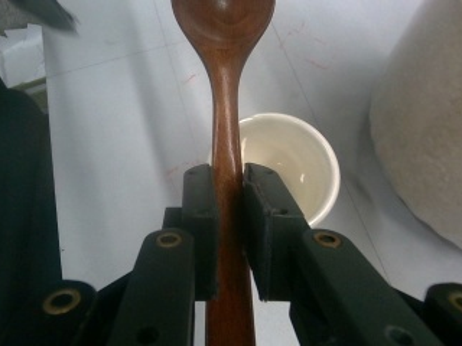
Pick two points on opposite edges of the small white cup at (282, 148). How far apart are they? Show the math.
True span ≈ 5.7 cm
Edges: (249, 118), (336, 198)
Apparent span = √((336 − 249)² + (198 − 118)²) = 118 px
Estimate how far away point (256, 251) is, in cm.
8.0
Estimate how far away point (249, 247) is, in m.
0.086
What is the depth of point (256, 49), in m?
0.259
